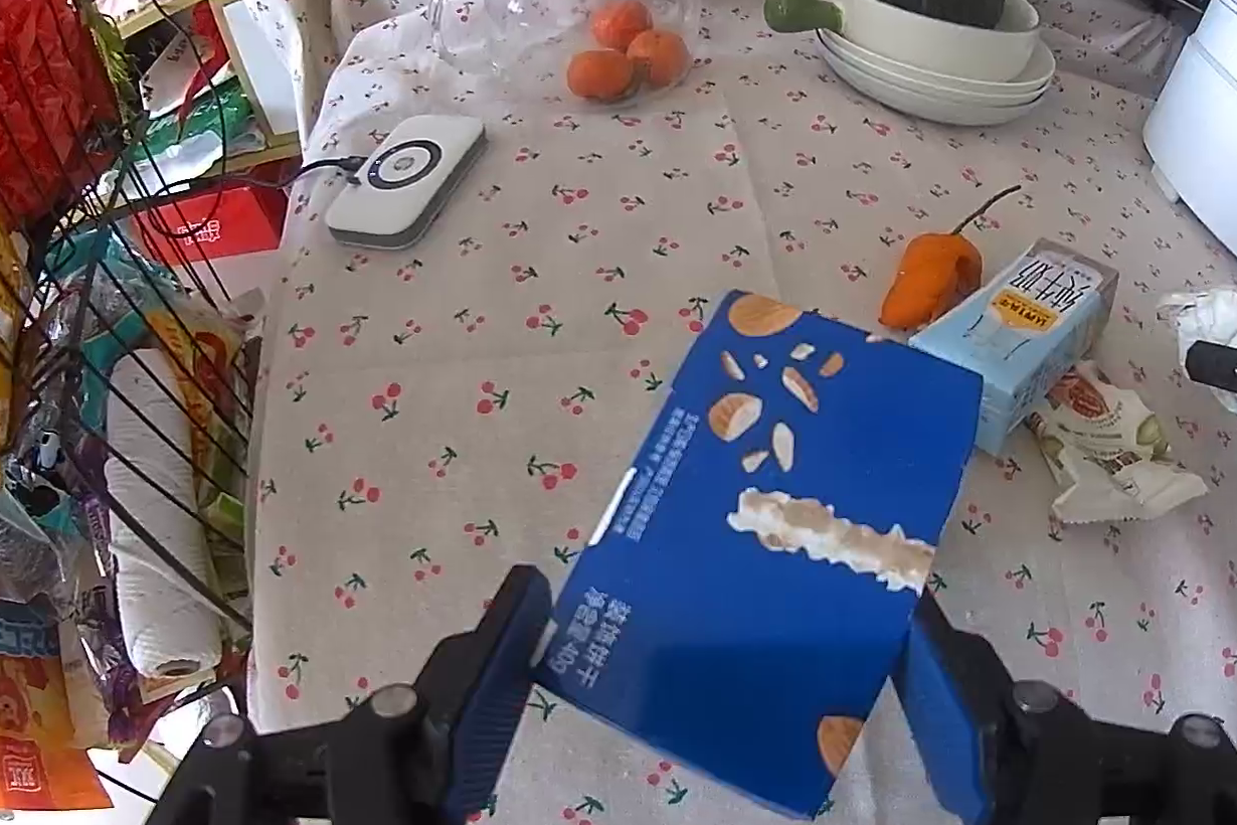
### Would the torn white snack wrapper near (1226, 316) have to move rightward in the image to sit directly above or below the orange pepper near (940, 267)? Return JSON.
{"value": "no"}

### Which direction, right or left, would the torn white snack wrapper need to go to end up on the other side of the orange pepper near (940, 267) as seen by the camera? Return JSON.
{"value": "left"}

